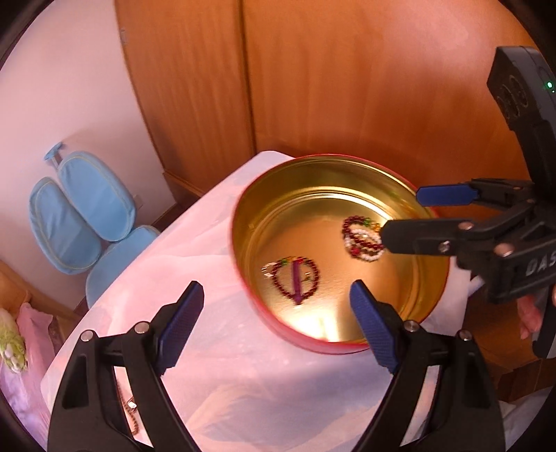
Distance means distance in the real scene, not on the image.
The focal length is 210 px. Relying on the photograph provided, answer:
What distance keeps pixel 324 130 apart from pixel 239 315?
38.8cm

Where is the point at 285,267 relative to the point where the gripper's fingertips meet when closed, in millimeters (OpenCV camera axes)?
(12, 17, 150)

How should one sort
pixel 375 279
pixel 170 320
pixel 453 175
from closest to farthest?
pixel 170 320 → pixel 375 279 → pixel 453 175

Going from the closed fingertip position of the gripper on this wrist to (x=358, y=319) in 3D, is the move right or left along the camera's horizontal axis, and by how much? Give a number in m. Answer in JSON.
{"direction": "right", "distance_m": 0.044}

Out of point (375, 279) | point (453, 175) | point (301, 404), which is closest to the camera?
point (301, 404)

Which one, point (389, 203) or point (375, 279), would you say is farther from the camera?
point (389, 203)

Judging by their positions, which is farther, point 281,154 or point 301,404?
point 281,154

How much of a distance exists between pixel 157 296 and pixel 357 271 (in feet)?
0.94

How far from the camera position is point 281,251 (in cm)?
29.5

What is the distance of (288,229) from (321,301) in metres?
0.12

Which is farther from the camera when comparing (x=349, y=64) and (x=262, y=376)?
(x=349, y=64)

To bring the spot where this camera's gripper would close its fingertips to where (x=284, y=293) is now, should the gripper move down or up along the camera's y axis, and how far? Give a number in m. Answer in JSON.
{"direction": "down", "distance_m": 0.047}

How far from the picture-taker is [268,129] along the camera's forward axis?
50.6cm

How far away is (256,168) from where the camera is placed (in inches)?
16.71

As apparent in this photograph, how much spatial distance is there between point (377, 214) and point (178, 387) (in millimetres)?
387

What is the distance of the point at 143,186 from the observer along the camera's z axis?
3.432ft

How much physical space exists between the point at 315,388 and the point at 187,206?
1.23 meters

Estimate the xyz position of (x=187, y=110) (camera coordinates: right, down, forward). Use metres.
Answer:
(-0.298, -0.395, 0.594)

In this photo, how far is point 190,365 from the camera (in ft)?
0.68

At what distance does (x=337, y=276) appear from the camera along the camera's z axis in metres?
0.27

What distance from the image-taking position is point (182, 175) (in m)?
0.99

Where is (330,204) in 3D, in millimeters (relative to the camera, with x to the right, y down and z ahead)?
(90, -39, 341)

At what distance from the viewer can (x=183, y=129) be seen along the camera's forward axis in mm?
691

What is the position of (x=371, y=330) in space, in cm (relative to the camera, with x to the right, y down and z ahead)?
(4.4, 4.7, 8.3)

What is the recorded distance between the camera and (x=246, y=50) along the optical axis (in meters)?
0.36

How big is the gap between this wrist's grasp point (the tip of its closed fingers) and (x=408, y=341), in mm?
86

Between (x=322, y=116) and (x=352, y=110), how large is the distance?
2.75 inches
